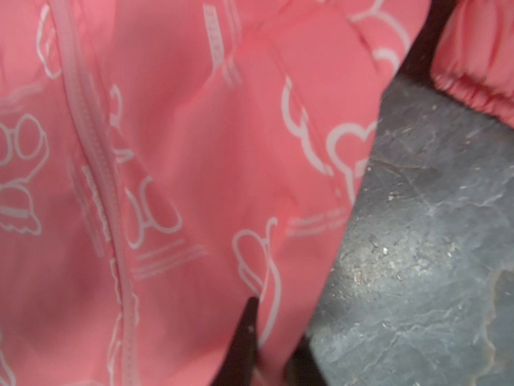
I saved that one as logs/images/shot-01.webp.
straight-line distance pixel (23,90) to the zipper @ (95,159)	58 millimetres
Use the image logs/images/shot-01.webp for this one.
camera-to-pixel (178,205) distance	107 millimetres
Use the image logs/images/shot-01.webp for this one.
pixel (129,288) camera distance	121 millimetres
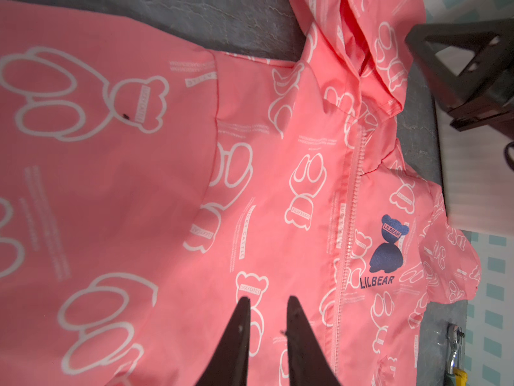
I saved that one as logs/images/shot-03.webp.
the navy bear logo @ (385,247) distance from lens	253 millimetres
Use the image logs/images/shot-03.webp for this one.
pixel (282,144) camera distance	154 millimetres
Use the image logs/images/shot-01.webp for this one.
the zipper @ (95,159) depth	120 millimetres
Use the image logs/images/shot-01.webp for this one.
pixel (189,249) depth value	111 millimetres
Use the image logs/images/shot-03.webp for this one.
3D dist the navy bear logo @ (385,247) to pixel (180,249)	238 millimetres
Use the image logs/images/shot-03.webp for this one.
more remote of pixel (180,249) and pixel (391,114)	pixel (391,114)
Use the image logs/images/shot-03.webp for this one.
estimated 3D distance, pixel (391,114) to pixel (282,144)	186 millimetres
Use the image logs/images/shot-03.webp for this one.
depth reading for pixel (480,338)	528 millimetres
